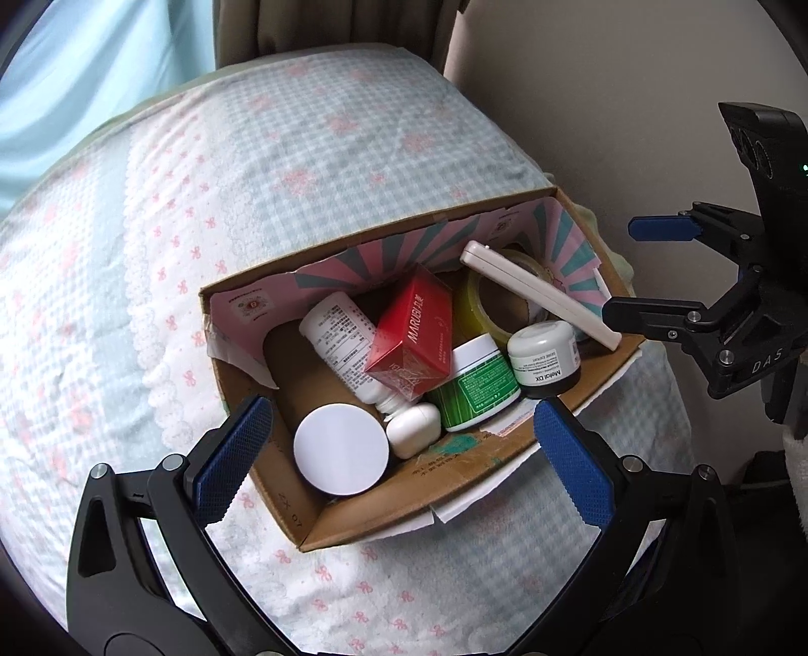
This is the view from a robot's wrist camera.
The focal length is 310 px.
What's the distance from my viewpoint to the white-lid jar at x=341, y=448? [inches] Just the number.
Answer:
8
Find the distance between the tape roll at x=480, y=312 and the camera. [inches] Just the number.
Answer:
10
